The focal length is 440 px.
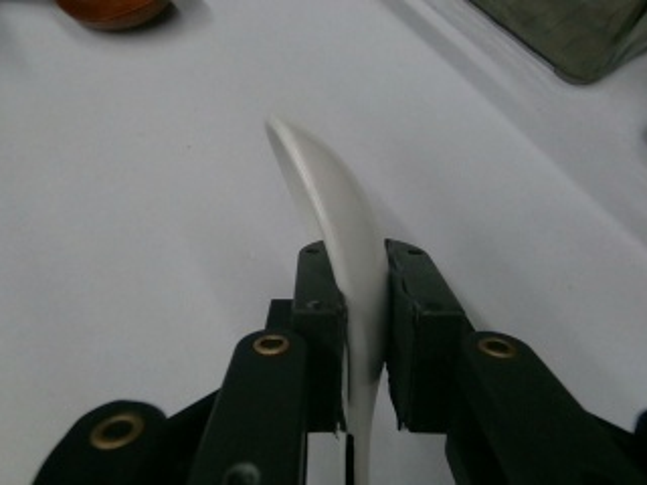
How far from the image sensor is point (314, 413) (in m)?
0.074

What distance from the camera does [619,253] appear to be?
143mm

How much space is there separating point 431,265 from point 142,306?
0.103 metres

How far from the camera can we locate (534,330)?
0.442 feet

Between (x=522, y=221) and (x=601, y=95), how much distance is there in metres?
0.065

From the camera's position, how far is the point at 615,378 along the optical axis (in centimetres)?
12.7

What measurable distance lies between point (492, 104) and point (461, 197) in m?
0.044

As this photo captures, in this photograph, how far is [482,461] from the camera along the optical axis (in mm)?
61

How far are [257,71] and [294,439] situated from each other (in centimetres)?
16.9

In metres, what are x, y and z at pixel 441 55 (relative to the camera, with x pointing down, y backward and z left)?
(-0.078, -0.183, -0.049)

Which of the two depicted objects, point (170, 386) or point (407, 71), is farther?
point (407, 71)

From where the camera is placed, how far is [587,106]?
0.548ft

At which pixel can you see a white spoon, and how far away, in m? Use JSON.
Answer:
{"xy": [326, 197], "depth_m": 0.094}

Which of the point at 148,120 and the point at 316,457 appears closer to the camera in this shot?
the point at 316,457

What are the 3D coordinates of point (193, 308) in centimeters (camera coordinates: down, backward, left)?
(2.2, -14.6, 4.4)

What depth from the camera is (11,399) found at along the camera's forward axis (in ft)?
0.451

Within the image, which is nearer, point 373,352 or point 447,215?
point 373,352

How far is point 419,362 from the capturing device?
7.3cm
